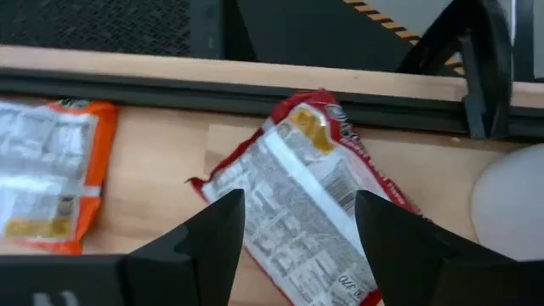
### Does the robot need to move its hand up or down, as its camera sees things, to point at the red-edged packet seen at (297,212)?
down

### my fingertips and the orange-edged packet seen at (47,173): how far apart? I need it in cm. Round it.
roughly 19 centimeters

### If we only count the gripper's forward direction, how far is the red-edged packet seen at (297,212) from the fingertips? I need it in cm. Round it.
roughly 4 centimeters

